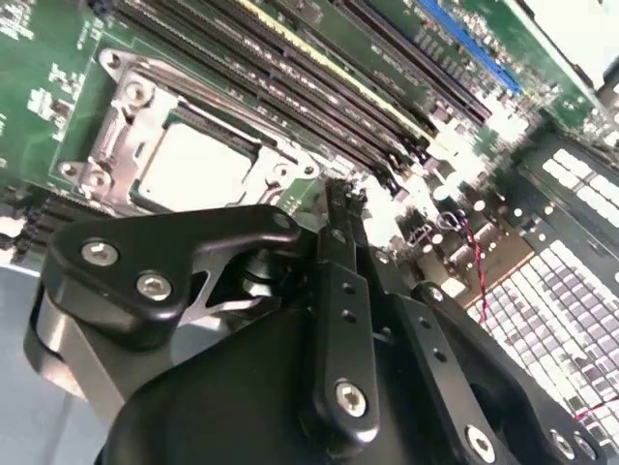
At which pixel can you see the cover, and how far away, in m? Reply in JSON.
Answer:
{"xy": [126, 108], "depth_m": 0.154}

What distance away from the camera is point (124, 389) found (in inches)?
2.48

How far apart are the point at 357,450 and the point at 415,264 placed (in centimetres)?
18.8

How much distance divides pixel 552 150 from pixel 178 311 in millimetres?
199

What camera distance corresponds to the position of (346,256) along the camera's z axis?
0.372ft

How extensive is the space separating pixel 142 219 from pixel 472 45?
14.3 centimetres

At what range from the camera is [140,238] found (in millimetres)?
82

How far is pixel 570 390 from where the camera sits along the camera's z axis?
0.540ft

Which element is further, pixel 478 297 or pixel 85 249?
pixel 478 297

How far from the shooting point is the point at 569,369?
0.168 metres

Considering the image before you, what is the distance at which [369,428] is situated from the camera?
0.061m

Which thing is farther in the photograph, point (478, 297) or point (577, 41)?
point (478, 297)

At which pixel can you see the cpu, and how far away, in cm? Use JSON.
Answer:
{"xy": [197, 165], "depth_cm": 17.1}

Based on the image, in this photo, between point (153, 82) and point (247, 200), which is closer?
point (153, 82)

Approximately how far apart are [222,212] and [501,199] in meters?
0.176

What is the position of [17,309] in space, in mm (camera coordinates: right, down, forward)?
(-138, 38, 180)

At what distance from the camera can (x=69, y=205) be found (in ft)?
0.587

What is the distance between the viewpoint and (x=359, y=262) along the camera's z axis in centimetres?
12.5

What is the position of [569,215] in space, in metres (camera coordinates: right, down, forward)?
(0.119, -0.006, 0.173)
